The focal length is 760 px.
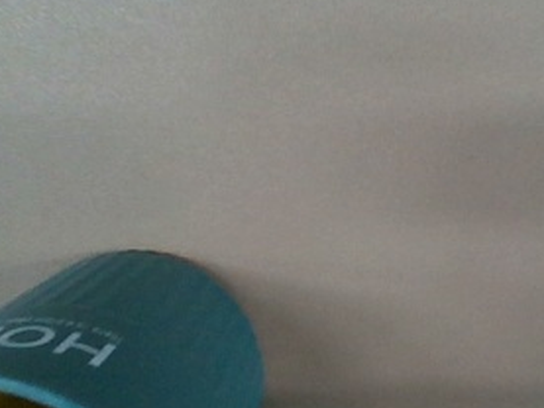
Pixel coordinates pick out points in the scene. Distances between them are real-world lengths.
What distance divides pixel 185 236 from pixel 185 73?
0.047 m

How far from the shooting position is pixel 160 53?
22.1 centimetres

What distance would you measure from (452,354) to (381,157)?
0.064 metres

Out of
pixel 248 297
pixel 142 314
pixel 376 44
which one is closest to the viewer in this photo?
pixel 142 314

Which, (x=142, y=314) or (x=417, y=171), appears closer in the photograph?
(x=142, y=314)

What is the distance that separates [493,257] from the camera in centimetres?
21.6

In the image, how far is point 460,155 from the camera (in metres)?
0.212

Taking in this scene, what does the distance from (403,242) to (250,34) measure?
72 millimetres

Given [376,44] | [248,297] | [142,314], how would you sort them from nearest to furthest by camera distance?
[142,314]
[376,44]
[248,297]

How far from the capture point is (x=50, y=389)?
14.6 cm

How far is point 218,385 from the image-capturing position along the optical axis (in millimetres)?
190

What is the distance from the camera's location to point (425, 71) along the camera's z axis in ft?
0.687

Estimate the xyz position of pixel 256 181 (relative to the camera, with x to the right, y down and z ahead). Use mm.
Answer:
(-4, -6, 223)

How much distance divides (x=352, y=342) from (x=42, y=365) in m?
0.102

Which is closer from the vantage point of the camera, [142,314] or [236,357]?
[142,314]

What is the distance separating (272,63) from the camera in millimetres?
216

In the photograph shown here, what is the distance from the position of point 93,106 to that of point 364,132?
77 millimetres

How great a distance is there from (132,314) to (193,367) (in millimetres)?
20

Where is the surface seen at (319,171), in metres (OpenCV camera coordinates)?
(0.014, -0.009, 0.220)

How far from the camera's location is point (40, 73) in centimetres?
22.7

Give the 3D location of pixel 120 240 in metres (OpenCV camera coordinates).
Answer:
(-0.044, 0.011, 0.234)

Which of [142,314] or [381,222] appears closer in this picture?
[142,314]

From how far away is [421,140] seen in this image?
0.213m
